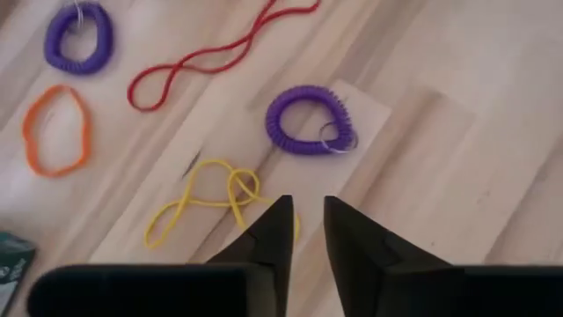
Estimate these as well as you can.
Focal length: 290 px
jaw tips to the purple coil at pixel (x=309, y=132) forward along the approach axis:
8 cm.
